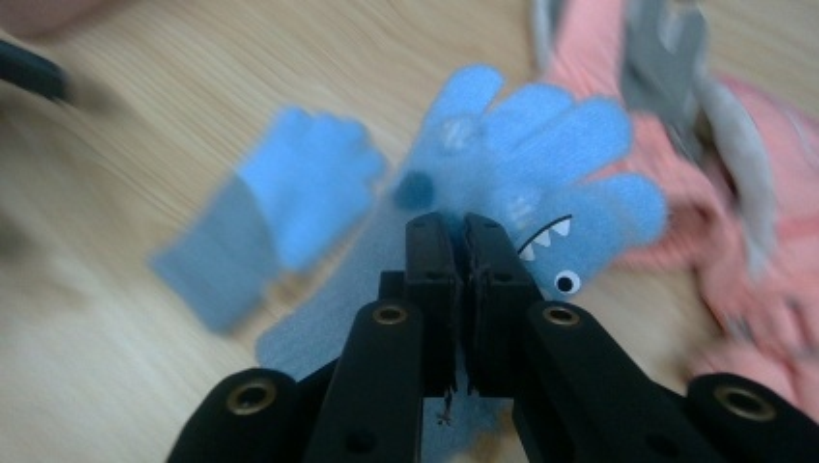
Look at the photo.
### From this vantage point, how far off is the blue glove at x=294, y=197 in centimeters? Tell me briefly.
From where the picture was taken, the blue glove at x=294, y=197 is about 22.2 centimetres away.

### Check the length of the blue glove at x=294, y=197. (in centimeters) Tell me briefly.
The overall length of the blue glove at x=294, y=197 works out to 13.3 centimetres.

